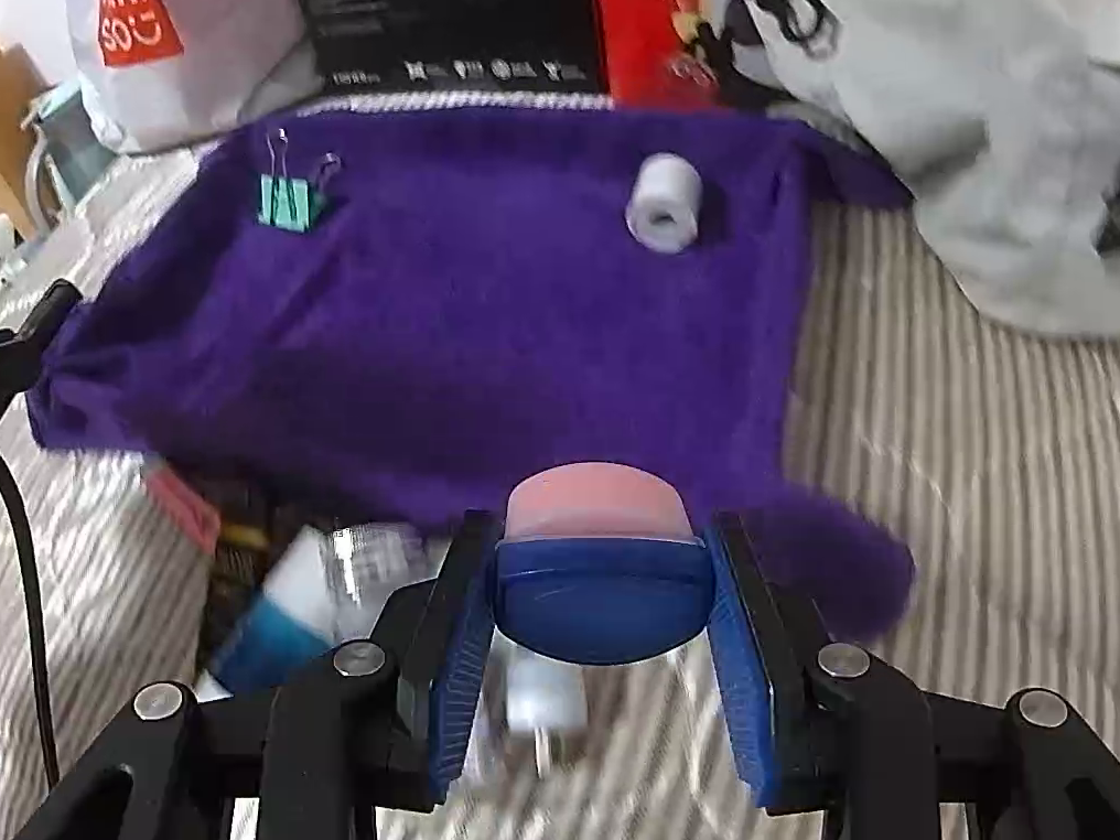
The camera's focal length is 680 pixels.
estimated width of the small white paper roll at pixel (664, 202):
1.1 inches
